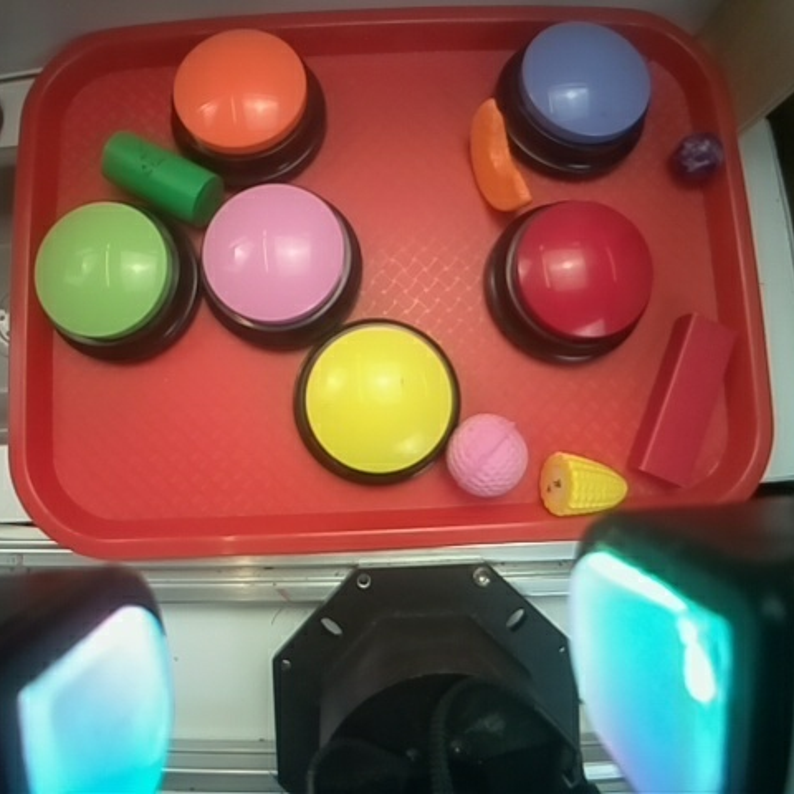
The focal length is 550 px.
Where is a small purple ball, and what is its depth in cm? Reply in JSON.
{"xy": [695, 157], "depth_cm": 29.0}
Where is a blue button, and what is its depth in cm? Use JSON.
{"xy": [586, 78], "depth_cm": 27.7}
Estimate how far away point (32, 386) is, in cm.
29.4
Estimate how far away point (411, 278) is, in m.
0.302
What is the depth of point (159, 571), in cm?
29.5
